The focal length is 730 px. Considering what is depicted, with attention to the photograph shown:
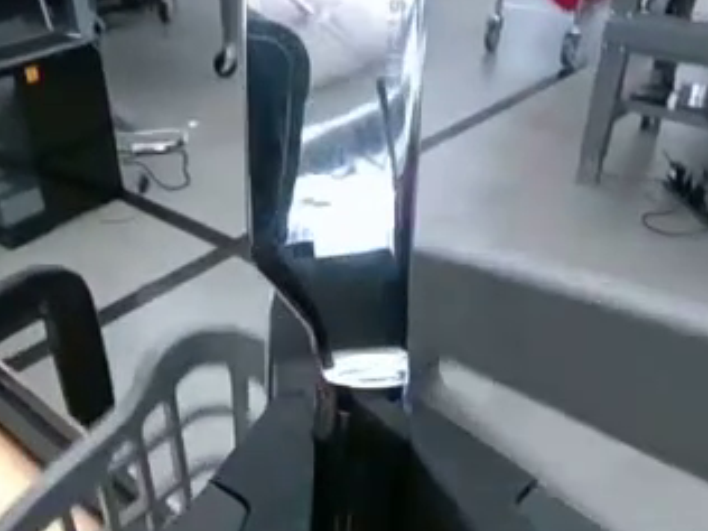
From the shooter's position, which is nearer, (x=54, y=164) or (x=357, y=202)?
(x=357, y=202)

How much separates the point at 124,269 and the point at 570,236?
1.306 meters

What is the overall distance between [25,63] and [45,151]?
0.870 feet

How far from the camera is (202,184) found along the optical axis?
2456 millimetres

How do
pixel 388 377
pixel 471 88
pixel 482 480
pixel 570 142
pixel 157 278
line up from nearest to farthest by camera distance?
pixel 482 480 → pixel 388 377 → pixel 157 278 → pixel 570 142 → pixel 471 88

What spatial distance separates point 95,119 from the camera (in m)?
2.217

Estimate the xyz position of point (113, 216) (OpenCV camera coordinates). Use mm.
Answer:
(-776, -158, 2264)

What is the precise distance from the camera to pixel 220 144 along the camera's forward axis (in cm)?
273.4

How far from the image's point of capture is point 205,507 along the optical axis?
2.61 inches

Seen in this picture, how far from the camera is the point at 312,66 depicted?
0.102 metres

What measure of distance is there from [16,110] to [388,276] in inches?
84.91

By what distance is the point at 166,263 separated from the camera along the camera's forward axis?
79.59 inches

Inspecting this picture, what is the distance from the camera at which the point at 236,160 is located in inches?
103.08

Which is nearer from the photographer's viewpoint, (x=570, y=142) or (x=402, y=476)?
(x=402, y=476)

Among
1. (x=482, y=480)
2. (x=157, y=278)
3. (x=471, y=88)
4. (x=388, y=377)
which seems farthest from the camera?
(x=471, y=88)

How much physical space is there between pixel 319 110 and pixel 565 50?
3.754m

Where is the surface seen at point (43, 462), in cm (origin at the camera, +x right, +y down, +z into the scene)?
(-14.4, 9.2, 31.9)

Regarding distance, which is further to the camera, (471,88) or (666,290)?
(471,88)

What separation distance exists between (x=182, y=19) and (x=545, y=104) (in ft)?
7.486

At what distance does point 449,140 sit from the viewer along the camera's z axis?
2.805 m

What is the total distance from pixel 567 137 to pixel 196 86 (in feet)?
5.345

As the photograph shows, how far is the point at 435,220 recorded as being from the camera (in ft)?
7.476

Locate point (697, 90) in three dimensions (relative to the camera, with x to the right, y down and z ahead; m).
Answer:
(1.089, -0.555, 2.449)
